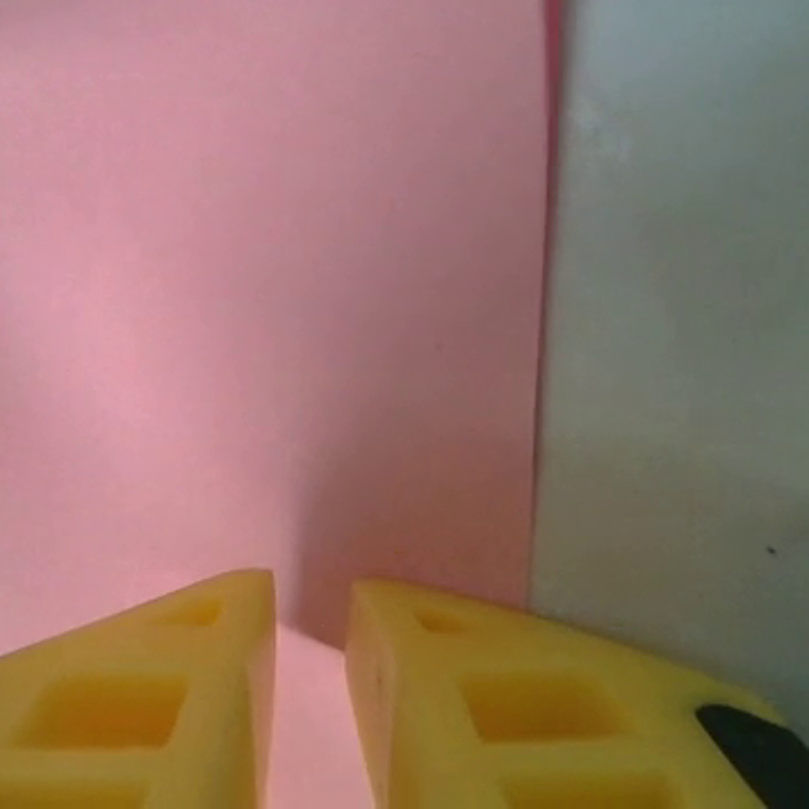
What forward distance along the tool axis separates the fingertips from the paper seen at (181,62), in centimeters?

Roughly 1.1 centimeters ahead of the tips.

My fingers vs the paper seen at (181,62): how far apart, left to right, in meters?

Close to 0.013 meters left.

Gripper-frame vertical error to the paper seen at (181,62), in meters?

You'd move 0.054 meters up.

